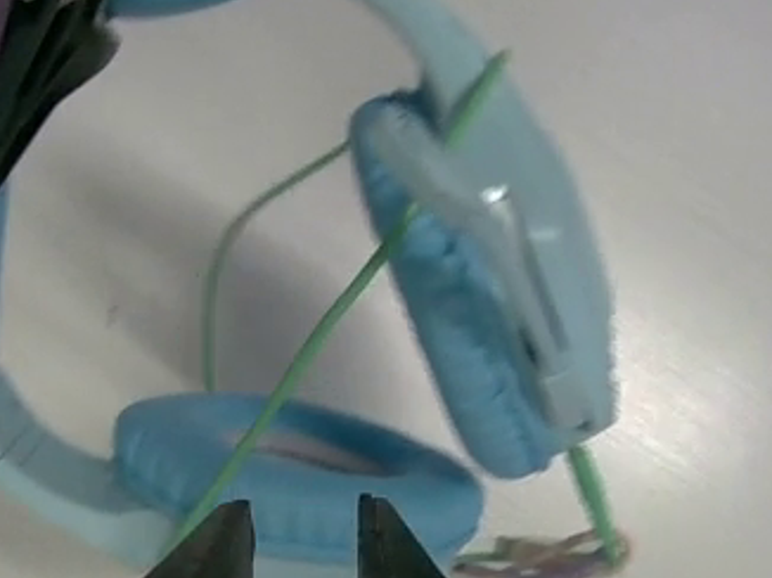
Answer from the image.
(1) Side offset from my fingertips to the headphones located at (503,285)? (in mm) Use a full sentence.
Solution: To be in line with the headphones located at (503,285), the fingertips should slide 47 millimetres to the right.
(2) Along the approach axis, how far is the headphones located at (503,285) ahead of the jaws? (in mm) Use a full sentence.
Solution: The remaining forward travel before the fingers are even with the headphones located at (503,285) is 90 millimetres.
